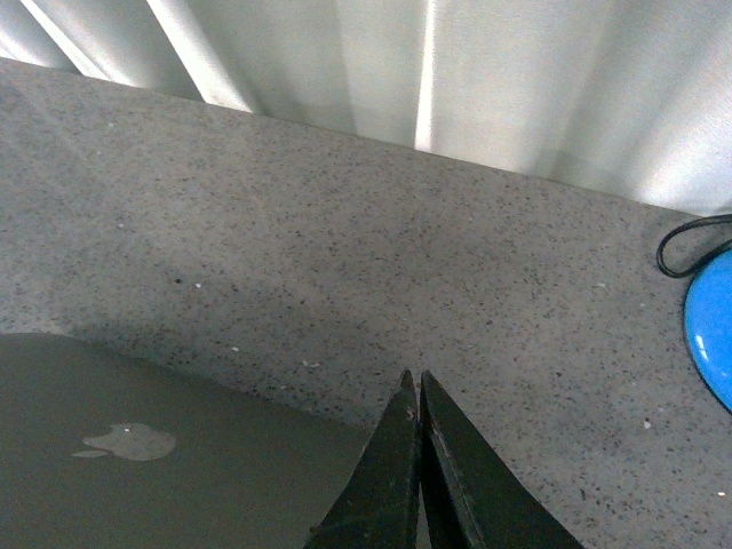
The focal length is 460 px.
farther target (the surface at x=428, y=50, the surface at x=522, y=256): The surface at x=522, y=256.
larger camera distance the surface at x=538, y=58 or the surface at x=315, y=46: The surface at x=315, y=46.
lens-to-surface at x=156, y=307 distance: 0.318 m.
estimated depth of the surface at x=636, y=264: 0.303 m.
